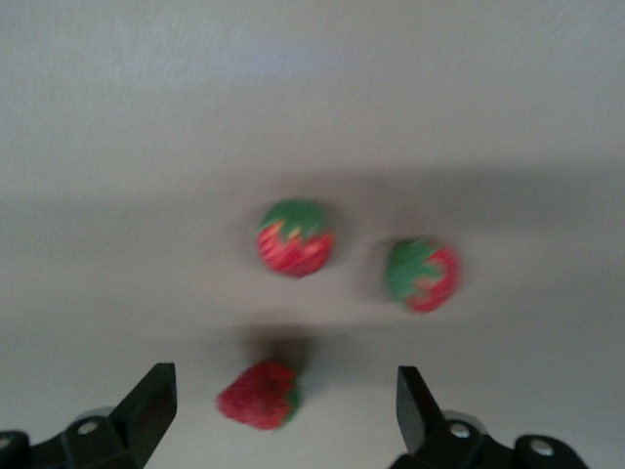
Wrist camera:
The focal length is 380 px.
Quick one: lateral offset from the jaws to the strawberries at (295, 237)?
0.3 cm right.
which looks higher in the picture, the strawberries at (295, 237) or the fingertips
The strawberries at (295, 237).
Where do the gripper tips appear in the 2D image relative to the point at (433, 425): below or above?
Above.
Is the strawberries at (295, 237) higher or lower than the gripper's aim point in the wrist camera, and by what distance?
6.0 cm up.
